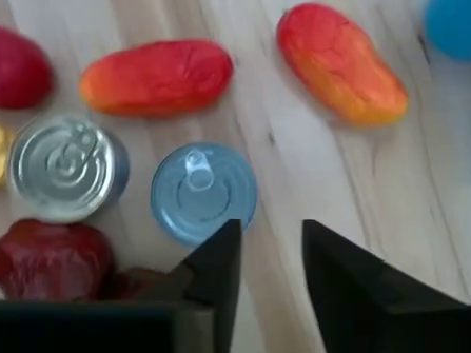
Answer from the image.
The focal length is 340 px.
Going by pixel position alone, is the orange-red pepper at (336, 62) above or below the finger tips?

The orange-red pepper at (336, 62) appears above the finger tips in the picture.

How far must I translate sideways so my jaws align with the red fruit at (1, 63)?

That's 190 millimetres left.

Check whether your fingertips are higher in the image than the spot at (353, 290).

Yes.

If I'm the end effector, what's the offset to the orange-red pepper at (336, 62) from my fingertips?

To get to the orange-red pepper at (336, 62): 59 millimetres right, 45 millimetres up and 168 millimetres forward.

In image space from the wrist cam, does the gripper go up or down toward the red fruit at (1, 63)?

Looks like up.

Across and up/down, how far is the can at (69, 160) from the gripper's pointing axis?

To center the can at (69, 160) on the tool axis, the gripper moves 145 millimetres left and 28 millimetres down.

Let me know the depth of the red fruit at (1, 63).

The camera is 255 millimetres from the red fruit at (1, 63).

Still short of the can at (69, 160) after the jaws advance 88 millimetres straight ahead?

Yes

